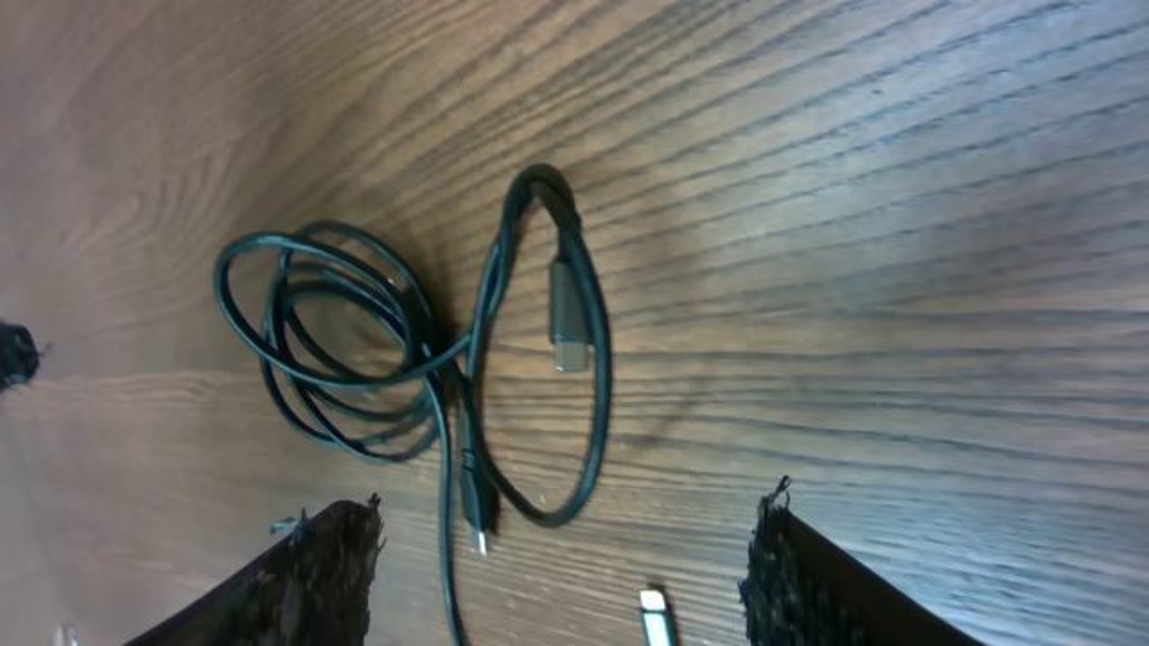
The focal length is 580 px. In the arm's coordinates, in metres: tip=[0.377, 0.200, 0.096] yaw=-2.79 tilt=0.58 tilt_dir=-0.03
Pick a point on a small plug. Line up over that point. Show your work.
Small plug: at (568, 313)
Going straight down, the gripper lands at: (745, 370)
Offset right in the picture ≈ -0.029 m
Offset up in the picture ≈ 0.025 m
Picture right, in the arm's axes = (cos(yaw), sin(yaw)) = (cos(-2.79), sin(-2.79)) = (-0.939, -0.344)
Picture up, in the arm's axes = (-sin(yaw), cos(yaw)) = (0.344, -0.939)
Move = offset right × picture right + offset up × picture up = -0.029 × (-0.939, -0.344) + 0.025 × (0.344, -0.939) = (0.036, -0.013) m
Goal = tip + move = (0.377, 0.200) + (0.036, -0.013) = (0.413, 0.187) m
Distance to move = √(0.036² + (-0.013)²) = 0.038 m
Lined up before moving (within 0.02 m)? 0.038 ≥ 0.02, so no
